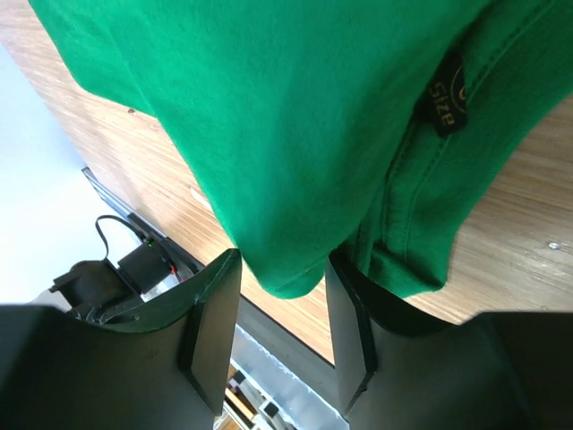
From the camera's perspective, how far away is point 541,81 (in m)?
0.071

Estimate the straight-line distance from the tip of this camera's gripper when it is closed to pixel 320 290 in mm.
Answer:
86

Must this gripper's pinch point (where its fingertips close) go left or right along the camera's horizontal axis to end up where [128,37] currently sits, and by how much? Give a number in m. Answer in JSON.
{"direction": "left", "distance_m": 0.052}

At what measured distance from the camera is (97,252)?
2.591ft

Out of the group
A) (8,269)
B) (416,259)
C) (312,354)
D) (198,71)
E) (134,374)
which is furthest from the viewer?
(8,269)

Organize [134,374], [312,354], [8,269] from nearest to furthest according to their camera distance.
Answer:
1. [134,374]
2. [312,354]
3. [8,269]

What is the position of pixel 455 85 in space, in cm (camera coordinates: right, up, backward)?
(3.8, 2.9, -7.9)

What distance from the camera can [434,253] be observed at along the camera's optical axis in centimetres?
12.2

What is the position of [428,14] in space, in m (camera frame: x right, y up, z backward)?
(0.025, 0.035, -0.061)

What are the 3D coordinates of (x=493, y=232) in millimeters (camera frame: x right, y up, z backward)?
(62, -5, -105)

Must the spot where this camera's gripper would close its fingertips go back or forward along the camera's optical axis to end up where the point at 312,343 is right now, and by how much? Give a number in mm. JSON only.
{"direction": "forward", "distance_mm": 163}

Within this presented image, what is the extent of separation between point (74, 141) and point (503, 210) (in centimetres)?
62.1

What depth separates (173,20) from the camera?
0.317 feet

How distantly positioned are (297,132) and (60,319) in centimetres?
6.9

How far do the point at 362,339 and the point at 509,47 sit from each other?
0.066 m

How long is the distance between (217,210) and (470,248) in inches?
3.77

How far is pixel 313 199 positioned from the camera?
102 millimetres

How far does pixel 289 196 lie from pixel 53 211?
0.746m

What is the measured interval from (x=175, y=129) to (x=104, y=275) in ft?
1.333

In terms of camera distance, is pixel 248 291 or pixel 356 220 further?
pixel 248 291

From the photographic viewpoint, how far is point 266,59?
0.085m

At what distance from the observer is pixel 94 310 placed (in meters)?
0.429

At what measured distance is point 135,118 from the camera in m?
0.279

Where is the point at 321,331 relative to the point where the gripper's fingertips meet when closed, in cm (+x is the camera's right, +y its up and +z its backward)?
(3.0, -7.4, -12.6)

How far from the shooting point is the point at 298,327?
0.310 m

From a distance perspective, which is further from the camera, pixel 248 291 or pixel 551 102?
pixel 248 291

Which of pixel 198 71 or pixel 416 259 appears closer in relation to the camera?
pixel 198 71
